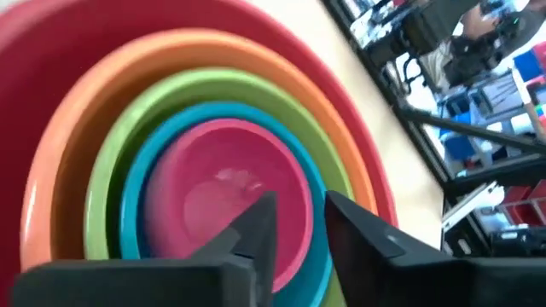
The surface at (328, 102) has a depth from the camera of 0.240 metres.
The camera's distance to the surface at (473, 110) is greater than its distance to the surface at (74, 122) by 2.760 metres.
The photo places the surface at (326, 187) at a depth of 0.241 metres.
